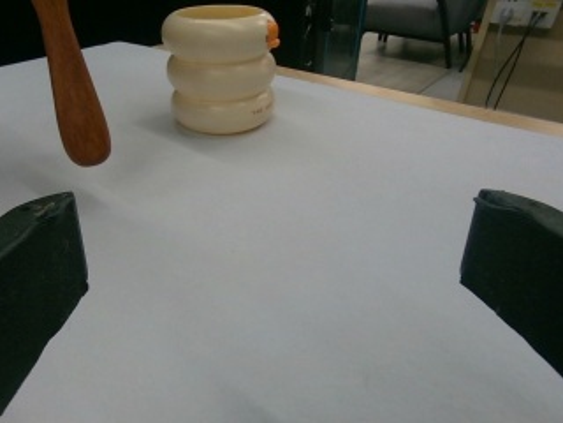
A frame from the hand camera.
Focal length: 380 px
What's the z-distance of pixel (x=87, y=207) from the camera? Approximately 10.1in.
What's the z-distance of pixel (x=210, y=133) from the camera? Approximately 13.8in.
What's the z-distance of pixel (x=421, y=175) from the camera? Approximately 12.3in.
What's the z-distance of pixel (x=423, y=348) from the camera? Approximately 7.2in.
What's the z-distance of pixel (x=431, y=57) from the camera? Approximately 134.0in.
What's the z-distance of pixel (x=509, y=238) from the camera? Approximately 3.3in.
